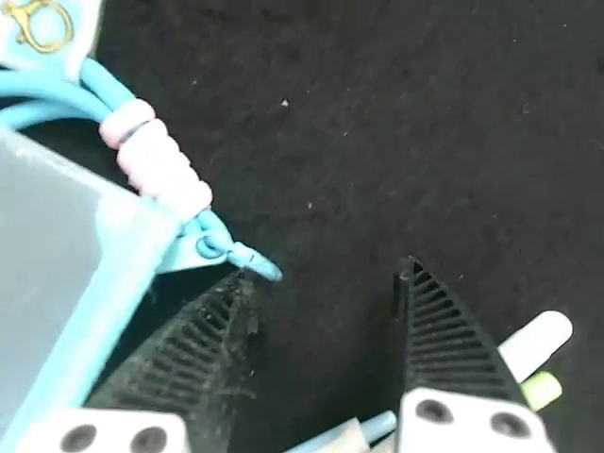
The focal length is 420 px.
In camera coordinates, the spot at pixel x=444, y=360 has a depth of 9.3 centimeters.
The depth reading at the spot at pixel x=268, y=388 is 13.6 centimeters.
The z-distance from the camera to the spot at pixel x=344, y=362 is 14.1 centimeters.
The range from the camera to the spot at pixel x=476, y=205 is 15.0 centimeters.
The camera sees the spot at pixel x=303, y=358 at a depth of 13.8 centimeters.
